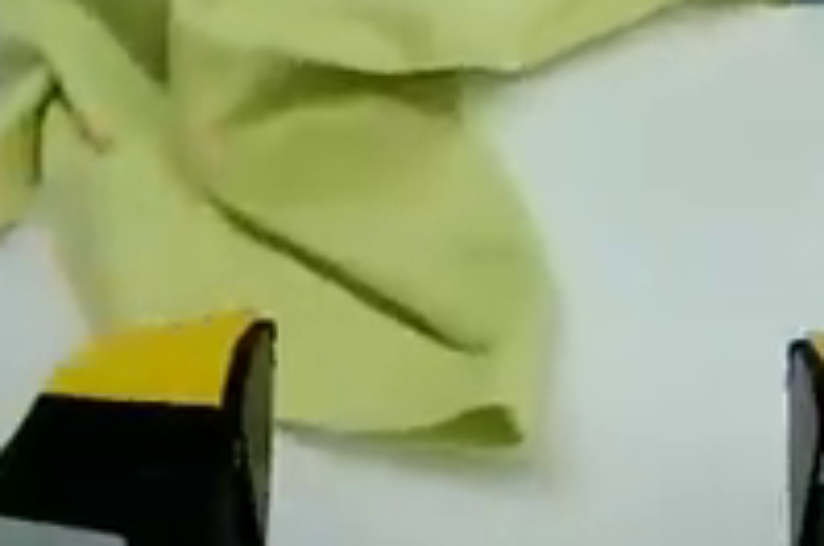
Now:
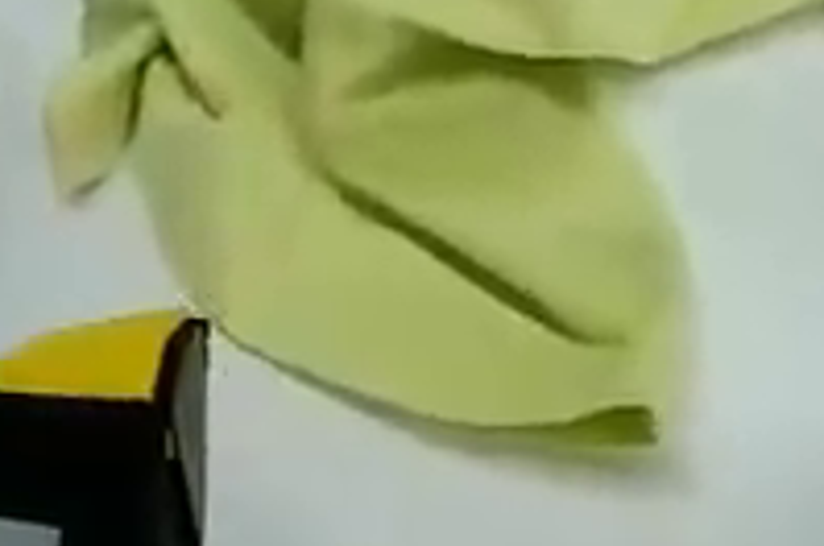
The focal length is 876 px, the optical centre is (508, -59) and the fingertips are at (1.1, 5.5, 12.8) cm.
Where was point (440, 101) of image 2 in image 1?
[315, 124]
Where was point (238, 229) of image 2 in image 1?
[133, 261]
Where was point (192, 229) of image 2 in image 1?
[98, 264]
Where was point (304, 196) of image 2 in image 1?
[193, 225]
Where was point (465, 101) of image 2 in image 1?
[340, 122]
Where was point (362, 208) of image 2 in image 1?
[250, 233]
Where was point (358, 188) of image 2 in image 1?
[243, 214]
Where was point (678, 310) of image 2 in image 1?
[540, 312]
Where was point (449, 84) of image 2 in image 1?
[327, 107]
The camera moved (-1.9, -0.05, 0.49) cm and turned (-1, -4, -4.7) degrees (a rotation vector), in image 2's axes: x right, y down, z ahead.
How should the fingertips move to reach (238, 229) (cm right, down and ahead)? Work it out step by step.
Match in image 1: (133, 261)
Lens distortion: too large to triangulate
Estimated depth ~ 18.1 cm
Right of the camera ~ -6.0 cm
Down from the camera ~ 6.4 cm
From the fingertips = (right, down, depth) - fingertips = (-6.0, 6.4, 18.1) - (1.1, 5.5, 12.8) = (-7.1, 0.9, 5.3) cm
Would the fingertips close on that exact spot? no
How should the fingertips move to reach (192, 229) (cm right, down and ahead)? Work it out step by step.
Match in image 1: (98, 264)
Lens distortion: too large to triangulate
Estimated depth ~ 18.7 cm
Right of the camera ~ -7.4 cm
Down from the camera ~ 6.7 cm
From the fingertips = (right, down, depth) - fingertips = (-7.4, 6.7, 18.7) - (1.1, 5.5, 12.8) = (-8.5, 1.2, 5.9) cm
Would the fingertips close on that exact spot? no
